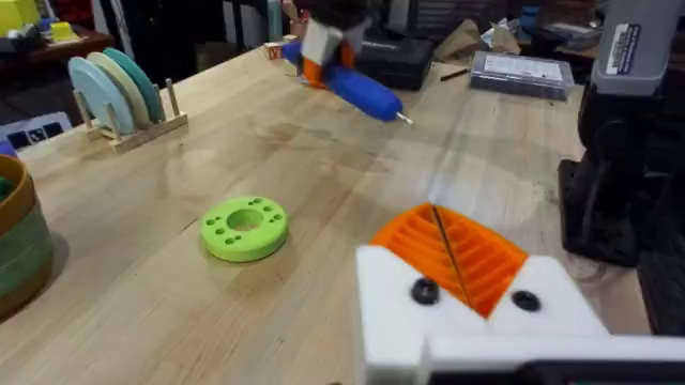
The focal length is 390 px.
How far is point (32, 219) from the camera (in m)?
0.33
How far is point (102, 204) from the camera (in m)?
0.45
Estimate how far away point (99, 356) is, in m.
0.30
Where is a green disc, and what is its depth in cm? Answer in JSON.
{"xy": [246, 222], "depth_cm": 42.6}
